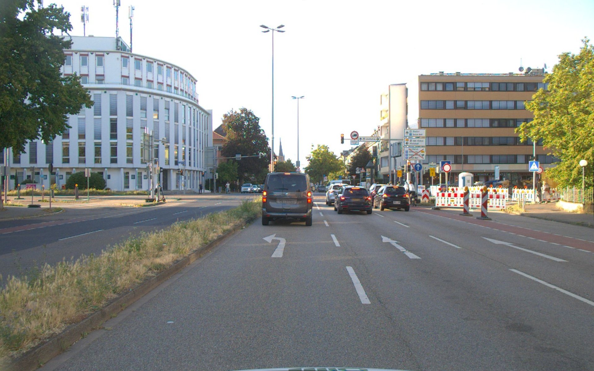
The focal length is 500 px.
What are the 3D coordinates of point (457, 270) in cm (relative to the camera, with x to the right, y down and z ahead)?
(284, 152, 910)

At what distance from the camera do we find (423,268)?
915 centimetres

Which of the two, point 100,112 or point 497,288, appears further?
point 100,112

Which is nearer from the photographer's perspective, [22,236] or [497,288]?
[497,288]

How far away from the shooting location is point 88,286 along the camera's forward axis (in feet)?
19.2

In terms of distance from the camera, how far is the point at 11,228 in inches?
757

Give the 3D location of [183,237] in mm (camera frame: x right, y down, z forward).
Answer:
(-2635, 1172, 11150)

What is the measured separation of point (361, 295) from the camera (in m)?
6.89

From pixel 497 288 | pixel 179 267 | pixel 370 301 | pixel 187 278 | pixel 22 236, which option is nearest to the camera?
pixel 370 301

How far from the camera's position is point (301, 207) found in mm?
17716

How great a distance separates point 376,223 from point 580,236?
6.95 metres

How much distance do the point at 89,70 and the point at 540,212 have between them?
72.6 meters

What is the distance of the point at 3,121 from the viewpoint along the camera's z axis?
26.2m

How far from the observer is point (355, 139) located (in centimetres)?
4399

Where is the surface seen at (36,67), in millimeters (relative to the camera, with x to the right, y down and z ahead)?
(-13854, -5752, 26132)

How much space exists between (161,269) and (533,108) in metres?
29.9

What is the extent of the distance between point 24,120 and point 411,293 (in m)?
26.4

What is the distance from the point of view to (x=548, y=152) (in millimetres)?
30603

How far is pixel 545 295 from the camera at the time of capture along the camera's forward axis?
7.05m

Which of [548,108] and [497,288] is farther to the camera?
[548,108]

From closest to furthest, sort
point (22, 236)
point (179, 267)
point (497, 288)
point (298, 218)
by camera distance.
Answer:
point (497, 288) → point (179, 267) → point (22, 236) → point (298, 218)

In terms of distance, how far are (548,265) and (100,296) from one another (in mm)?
8092

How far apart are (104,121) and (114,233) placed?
68.4m
